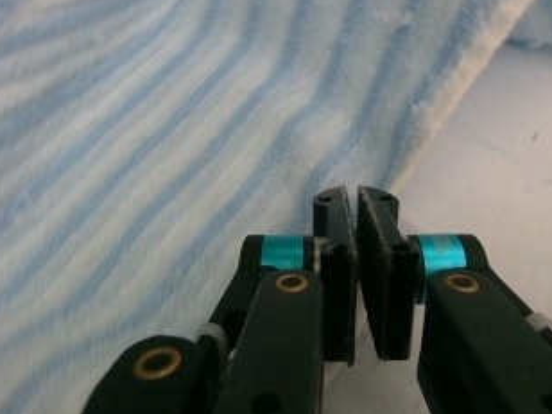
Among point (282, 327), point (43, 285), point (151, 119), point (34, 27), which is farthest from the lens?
point (34, 27)

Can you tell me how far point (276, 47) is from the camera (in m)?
0.149

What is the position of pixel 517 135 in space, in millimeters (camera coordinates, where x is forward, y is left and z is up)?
(122, -80, 24)

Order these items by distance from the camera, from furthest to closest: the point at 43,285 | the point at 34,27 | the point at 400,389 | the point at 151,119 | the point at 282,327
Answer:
the point at 34,27, the point at 151,119, the point at 43,285, the point at 400,389, the point at 282,327

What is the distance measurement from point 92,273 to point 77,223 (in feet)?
0.059

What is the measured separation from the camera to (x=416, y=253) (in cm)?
7.0

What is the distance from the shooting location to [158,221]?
12.2 cm

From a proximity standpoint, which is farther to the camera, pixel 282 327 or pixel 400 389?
pixel 400 389

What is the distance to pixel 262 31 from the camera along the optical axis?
6.04 inches

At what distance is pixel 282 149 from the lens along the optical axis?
0.109 metres

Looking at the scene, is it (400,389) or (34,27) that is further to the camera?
(34,27)

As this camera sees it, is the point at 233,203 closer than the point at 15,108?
Yes

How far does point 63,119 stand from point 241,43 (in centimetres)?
7.0

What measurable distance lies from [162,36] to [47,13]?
0.055 m

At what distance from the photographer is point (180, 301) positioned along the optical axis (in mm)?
96

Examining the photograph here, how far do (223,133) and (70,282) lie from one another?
61 mm

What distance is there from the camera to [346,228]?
0.081 metres

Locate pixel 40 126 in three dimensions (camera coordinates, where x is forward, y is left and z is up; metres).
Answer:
(0.146, 0.083, 0.029)

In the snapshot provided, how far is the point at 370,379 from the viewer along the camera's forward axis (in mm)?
96

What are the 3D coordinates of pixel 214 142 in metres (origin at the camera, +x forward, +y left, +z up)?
(0.118, 0.018, 0.019)

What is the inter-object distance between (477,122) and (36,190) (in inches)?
5.80

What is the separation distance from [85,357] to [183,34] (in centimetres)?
12.2

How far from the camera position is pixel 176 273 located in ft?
0.339
